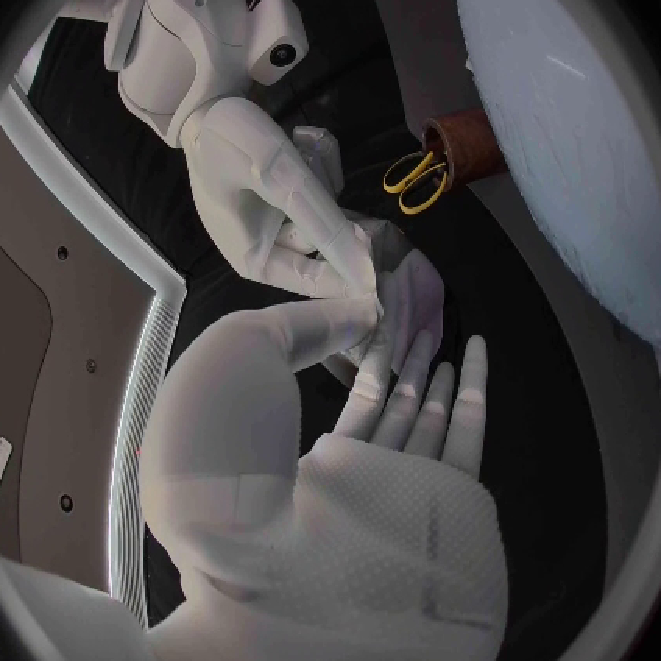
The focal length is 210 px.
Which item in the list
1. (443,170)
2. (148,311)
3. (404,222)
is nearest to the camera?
(443,170)

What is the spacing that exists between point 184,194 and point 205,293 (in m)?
0.516

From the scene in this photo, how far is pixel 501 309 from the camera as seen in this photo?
0.507m

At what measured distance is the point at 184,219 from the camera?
1063mm

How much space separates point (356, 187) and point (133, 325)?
1439 millimetres

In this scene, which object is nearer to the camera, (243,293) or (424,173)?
(424,173)

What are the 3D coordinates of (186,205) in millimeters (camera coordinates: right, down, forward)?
(-857, -616, 998)

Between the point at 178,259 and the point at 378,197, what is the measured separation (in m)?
1.398

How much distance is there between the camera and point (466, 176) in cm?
21.6

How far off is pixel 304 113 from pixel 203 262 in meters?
1.047

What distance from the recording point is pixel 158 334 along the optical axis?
1.092 meters

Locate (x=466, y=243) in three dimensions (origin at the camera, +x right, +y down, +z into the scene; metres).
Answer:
(0.465, -0.235, 0.612)

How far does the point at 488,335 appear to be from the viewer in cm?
50.3

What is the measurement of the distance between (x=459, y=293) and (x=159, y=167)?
147.9 centimetres

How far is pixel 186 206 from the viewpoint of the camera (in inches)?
39.72

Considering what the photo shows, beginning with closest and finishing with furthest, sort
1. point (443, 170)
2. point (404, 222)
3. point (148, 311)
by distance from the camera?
point (443, 170)
point (404, 222)
point (148, 311)

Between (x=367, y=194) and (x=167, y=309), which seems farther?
(x=167, y=309)

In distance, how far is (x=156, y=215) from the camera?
98.8 cm

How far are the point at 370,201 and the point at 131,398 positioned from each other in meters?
1.530

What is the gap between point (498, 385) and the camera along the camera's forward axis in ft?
1.489

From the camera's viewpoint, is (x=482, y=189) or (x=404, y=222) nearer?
(x=482, y=189)

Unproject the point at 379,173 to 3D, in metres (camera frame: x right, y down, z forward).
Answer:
(0.234, -0.579, 0.864)

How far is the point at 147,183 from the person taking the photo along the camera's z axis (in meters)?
0.819
